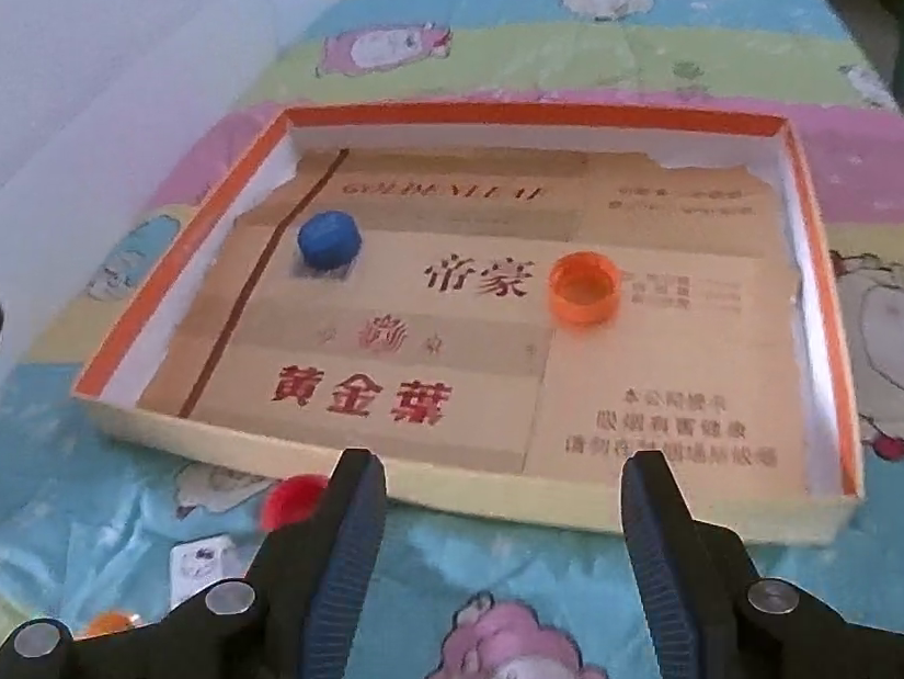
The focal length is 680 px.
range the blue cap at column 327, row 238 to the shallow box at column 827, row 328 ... 223 mm
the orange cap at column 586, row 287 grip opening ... 31 mm
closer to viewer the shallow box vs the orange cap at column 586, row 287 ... the shallow box
